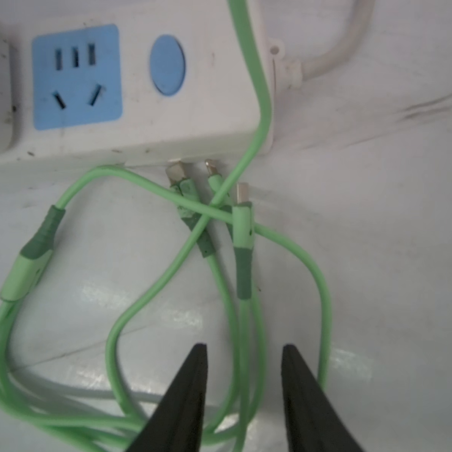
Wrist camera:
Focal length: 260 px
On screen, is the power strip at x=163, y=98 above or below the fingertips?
above
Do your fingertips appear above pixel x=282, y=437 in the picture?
yes
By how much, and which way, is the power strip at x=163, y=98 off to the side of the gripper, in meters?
0.029 to the left
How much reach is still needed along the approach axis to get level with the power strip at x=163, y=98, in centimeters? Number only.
3.3
